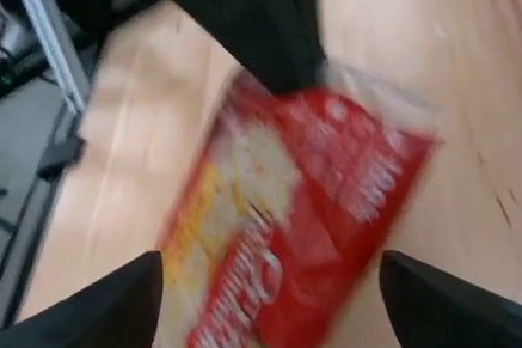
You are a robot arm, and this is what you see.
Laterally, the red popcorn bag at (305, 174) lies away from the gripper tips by 0.9 centimeters to the right.
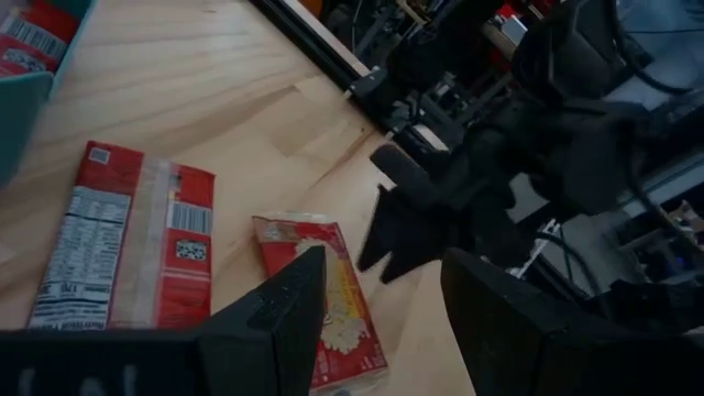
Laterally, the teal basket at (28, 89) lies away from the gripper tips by 17.3 centimeters to the left.
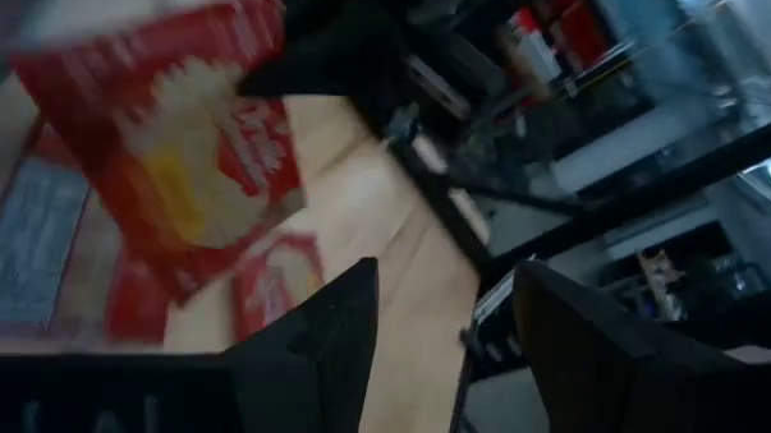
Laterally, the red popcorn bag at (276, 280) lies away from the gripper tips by 13.4 centimeters to the left.
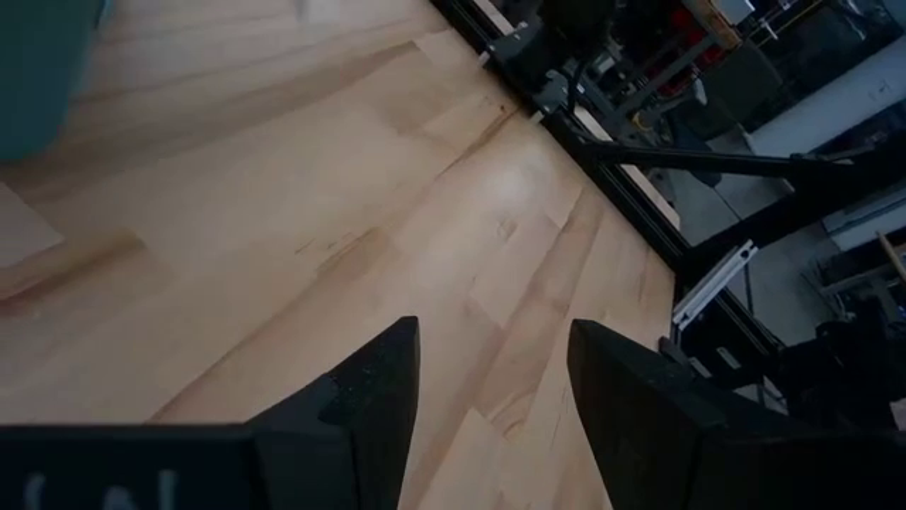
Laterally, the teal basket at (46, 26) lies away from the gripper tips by 15.9 centimeters to the left.
